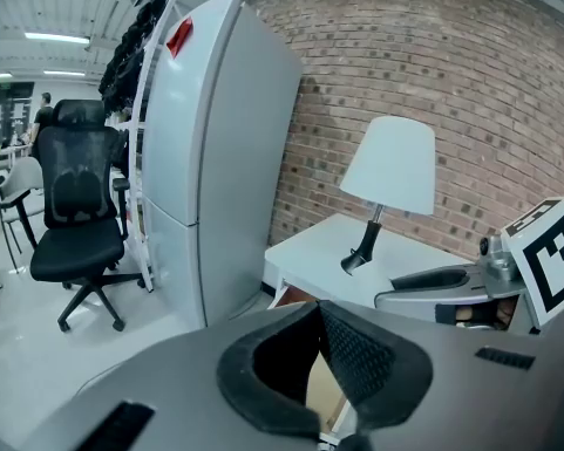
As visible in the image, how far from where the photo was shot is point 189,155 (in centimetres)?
52.8

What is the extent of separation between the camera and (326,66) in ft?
2.431

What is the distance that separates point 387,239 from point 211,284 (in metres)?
0.841

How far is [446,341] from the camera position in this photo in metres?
0.045

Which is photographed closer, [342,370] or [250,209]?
[342,370]

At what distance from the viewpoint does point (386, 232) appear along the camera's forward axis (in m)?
0.756

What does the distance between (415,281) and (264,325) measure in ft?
0.586

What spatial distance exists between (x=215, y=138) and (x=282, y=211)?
0.628 m

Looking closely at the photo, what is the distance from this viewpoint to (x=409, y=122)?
0.239 m

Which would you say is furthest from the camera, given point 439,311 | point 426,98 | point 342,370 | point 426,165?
point 426,98

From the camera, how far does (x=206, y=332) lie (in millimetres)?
74

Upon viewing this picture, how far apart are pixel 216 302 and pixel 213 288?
112 mm

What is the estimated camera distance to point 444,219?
2.025 feet

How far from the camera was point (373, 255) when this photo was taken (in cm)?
51.7

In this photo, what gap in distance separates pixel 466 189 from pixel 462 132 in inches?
10.38

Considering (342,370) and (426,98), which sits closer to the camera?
(342,370)

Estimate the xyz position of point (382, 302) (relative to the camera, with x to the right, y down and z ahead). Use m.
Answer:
(0.092, 0.074, 0.141)

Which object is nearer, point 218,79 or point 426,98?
point 218,79

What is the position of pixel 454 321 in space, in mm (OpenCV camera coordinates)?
(133, 80, 91)

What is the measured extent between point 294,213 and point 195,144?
679 millimetres

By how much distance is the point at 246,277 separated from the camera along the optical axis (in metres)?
1.093

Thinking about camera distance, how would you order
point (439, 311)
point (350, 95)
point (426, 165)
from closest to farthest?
point (439, 311) < point (426, 165) < point (350, 95)

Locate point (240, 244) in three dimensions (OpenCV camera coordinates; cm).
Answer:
(-21.5, 9.8, 93.0)
